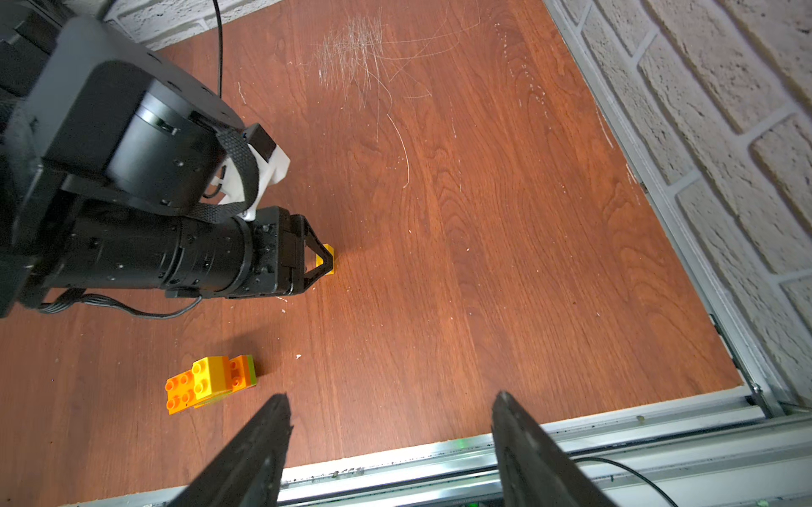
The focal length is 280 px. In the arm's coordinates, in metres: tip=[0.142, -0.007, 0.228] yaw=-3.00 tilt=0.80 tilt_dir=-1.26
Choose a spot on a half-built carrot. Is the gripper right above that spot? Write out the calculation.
Half-built carrot: at (211, 384)
Going straight down, the gripper lands at: (429, 368)
Gap right in the image ≈ -0.207 m
Gap up in the image ≈ -0.012 m
Image right, in the arm's axes = (cos(yaw), sin(yaw)) = (cos(-3.00), sin(-3.00)) = (-0.990, -0.141)
Image up, in the arm's axes = (-sin(yaw), cos(yaw)) = (0.141, -0.990)
Move = gap right × image right + gap up × image up = -0.207 × (-0.990, -0.141) + (-0.012) × (0.141, -0.990) = (0.203, 0.041) m
Target = tip + move = (0.142, -0.007) + (0.203, 0.041) = (0.345, 0.034) m
Length of the move = √(0.203² + 0.041²) = 0.207 m
Lined up (within 0.02 m)? 0.207 ≥ 0.02, so no
